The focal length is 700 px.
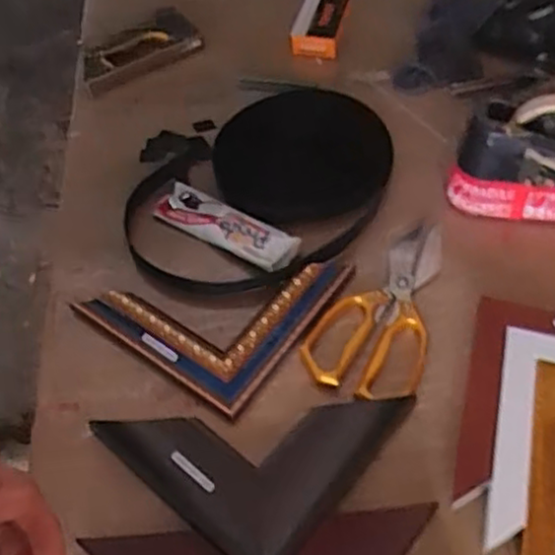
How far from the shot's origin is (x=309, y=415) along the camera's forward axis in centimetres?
62.5

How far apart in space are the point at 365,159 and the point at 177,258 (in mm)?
267

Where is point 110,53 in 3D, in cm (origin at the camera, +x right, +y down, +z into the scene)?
(-22.1, -29.7, 91.9)

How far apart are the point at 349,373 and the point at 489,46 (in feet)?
1.687

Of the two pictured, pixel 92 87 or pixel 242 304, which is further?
pixel 92 87

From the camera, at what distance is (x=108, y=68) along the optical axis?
0.916 meters

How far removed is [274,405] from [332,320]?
103mm

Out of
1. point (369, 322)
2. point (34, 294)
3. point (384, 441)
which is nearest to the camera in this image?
point (384, 441)

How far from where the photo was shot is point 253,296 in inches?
27.88

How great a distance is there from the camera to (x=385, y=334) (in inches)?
26.25

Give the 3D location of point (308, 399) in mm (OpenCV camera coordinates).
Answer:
(28, 110, 634)

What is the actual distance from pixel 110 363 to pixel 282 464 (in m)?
0.196

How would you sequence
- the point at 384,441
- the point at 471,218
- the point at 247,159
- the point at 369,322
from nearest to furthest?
1. the point at 384,441
2. the point at 369,322
3. the point at 471,218
4. the point at 247,159

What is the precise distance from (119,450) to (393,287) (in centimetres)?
30.3

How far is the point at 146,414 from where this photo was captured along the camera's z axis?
633 mm

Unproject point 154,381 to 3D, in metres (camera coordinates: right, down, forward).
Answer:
(-0.113, 0.096, 0.649)

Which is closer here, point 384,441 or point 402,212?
point 384,441

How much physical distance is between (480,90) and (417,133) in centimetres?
13.0

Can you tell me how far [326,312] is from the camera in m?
0.684

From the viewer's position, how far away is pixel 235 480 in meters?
0.585

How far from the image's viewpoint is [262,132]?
83.9cm

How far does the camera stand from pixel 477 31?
2.944 feet

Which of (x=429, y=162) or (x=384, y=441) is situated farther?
(x=429, y=162)
